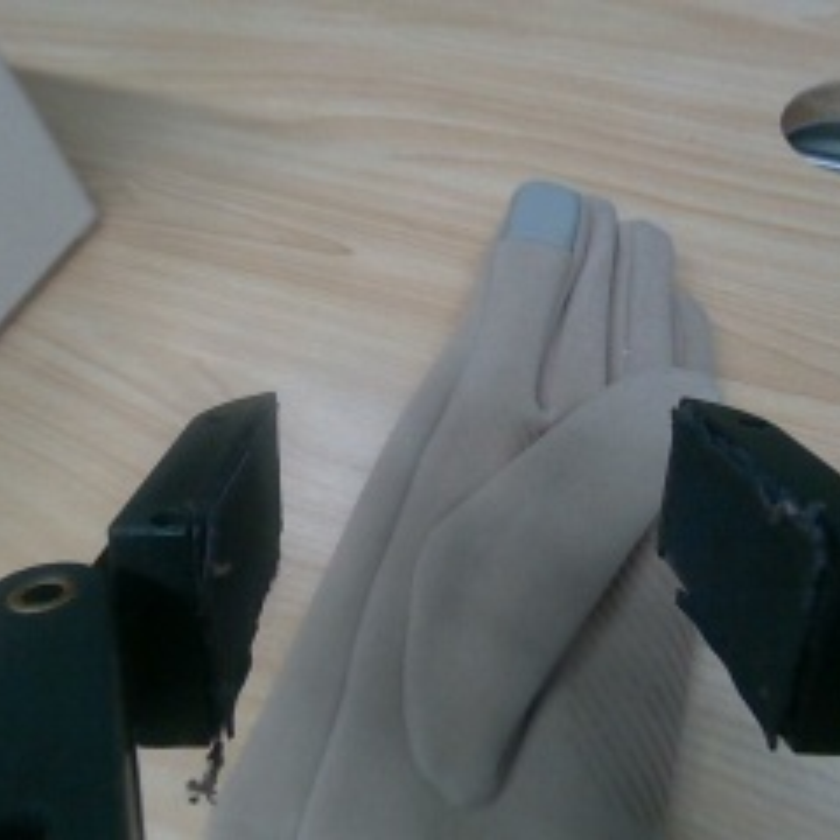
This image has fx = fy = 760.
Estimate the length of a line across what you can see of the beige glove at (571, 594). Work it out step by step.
Physical size ~ 8.6 cm
Endpoints: (361, 496), (688, 649)
Apparent size = sqrt((688 - 361)**2 + (649 - 496)**2) = 361 px
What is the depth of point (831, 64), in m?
0.269
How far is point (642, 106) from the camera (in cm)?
27.1
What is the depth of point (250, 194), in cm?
27.5
